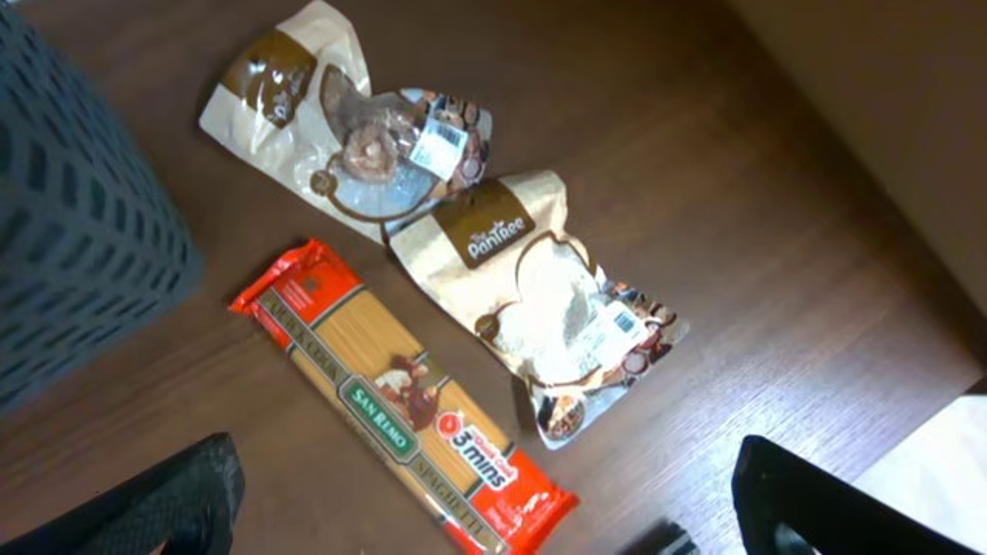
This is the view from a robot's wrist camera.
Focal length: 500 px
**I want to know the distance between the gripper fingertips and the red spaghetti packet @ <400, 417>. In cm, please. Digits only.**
31

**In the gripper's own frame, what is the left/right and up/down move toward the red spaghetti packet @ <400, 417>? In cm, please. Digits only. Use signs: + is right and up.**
[-7, -19]

